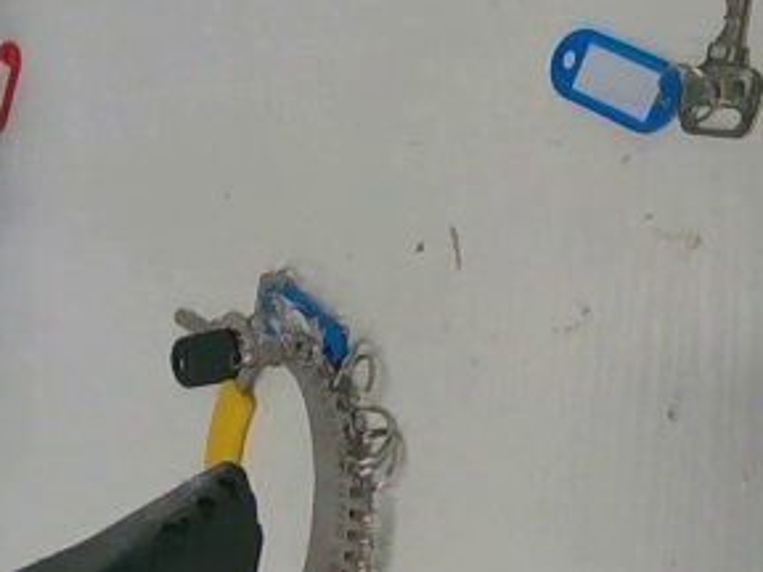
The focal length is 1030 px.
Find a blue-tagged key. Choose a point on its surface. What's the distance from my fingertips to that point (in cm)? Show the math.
Where the fingertips would meet: at (523, 484), depth: about 14.9 cm
Blue-tagged key: at (631, 88), depth: about 30.5 cm
Forward = object depth - fingertip depth = 30.5 - 14.9 = 15.6 cm
Right of the fingertips: about 3.0 cm
Down from the fingertips: about -9.9 cm
Straight-line distance = sqrt(forward^2 + right^2 + down^2) = sqrt(15.6^2 + 3.0^2 + (-9.9)^2) = 18.7 cm
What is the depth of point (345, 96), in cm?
38.0
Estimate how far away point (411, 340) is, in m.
0.36
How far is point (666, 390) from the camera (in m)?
0.30
